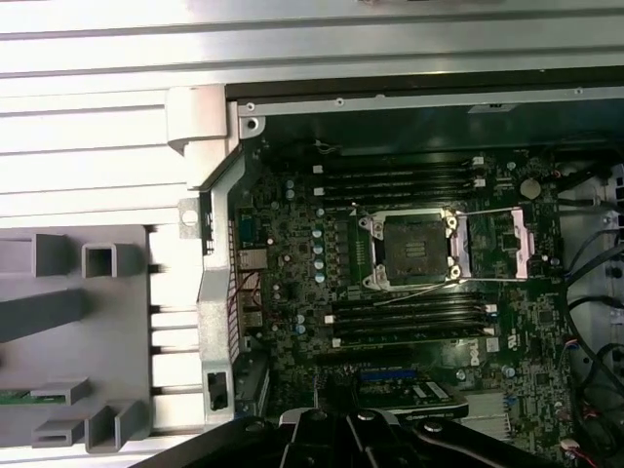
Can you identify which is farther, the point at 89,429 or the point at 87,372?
the point at 87,372

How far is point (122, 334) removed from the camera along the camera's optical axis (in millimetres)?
371

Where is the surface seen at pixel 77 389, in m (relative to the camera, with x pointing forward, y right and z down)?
(0.354, -0.216, 0.139)

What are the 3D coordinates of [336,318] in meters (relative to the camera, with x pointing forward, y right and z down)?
(0.355, 0.024, 0.072)

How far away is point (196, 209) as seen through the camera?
0.227 meters

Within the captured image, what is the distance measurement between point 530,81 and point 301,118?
132 millimetres

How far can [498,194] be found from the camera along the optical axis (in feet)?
1.206

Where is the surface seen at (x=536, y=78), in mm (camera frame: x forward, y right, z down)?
(216, 128, -91)

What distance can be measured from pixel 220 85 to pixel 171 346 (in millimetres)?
267

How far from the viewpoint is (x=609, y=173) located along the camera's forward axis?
0.380 m

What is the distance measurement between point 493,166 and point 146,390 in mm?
397

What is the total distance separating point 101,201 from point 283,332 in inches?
8.67

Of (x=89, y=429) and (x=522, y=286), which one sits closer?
(x=89, y=429)

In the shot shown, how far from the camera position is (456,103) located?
0.708ft

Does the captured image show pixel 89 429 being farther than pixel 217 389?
Yes

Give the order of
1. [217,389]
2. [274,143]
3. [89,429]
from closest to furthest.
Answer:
[217,389] → [274,143] → [89,429]

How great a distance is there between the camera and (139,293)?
37.3 centimetres

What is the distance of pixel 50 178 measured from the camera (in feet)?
1.242

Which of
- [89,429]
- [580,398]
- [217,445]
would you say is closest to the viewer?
[217,445]

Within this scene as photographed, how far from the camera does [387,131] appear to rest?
28.7 cm

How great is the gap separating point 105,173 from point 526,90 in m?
0.364

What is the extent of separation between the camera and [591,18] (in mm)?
389
